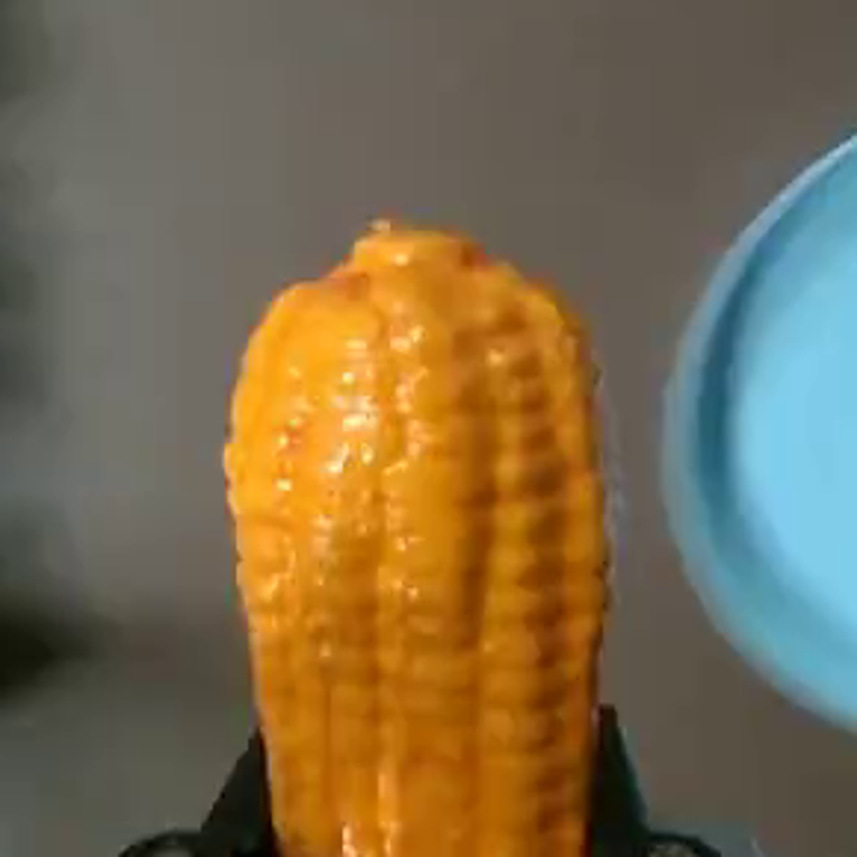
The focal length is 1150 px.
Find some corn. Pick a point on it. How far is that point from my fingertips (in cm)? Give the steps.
Where the fingertips would meet: pixel (449, 754), depth ≈ 15.6 cm
Corn: pixel (412, 453), depth ≈ 10.4 cm
Ahead = object depth − fingertip depth = 10.4 − 15.6 = -5.2 cm
Right of the fingertips ≈ -0.1 cm
Down from the fingertips ≈ -4.6 cm
Straight-line distance = √(ahead² + right² + down²) = √((-5.2)² + (-0.1)² + (-4.6)²) = 6.9 cm
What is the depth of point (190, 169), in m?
0.297
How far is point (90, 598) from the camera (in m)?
0.326
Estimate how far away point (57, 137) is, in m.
0.295
